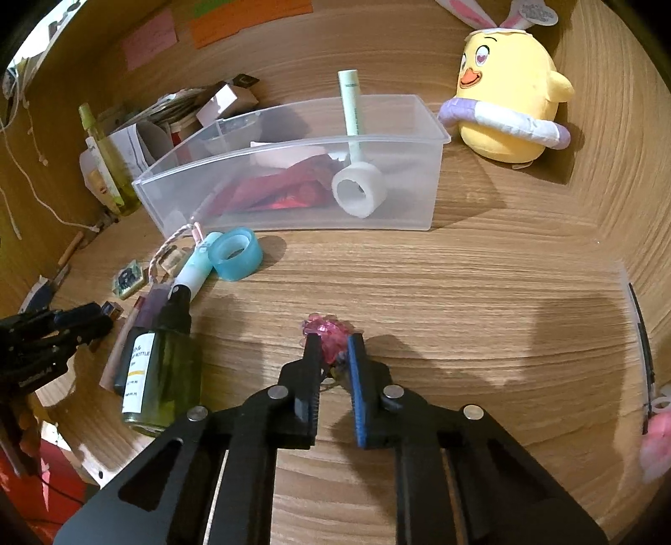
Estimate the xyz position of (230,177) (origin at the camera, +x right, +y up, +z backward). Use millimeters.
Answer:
(-73, 73, -168)

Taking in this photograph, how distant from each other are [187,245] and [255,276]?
0.327 feet

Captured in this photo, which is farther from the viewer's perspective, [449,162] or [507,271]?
[449,162]

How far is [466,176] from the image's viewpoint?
22.7cm

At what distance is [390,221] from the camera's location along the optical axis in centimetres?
18.0

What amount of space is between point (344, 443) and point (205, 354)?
0.097 metres

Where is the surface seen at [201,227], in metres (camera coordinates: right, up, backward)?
(-0.115, 0.046, -0.207)

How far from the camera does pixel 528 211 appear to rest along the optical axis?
0.180 m

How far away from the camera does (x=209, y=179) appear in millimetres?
170

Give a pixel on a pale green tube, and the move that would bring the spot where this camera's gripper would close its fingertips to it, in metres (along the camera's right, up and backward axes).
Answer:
(351, 105), offset (0.016, 0.180, -0.051)

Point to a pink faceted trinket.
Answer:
[327,336]

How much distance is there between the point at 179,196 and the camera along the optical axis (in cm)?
18.6

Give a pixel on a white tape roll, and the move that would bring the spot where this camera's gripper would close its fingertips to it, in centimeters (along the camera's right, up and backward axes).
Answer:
(355,191), offset (1.6, 9.4, -3.5)

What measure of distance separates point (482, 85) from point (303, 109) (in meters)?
0.201

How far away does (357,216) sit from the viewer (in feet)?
0.597

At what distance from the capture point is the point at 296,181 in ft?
0.541

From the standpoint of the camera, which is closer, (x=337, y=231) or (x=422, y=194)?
(x=422, y=194)

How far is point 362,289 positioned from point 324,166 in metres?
0.081

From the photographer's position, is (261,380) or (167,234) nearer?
(261,380)

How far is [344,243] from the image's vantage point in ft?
0.609
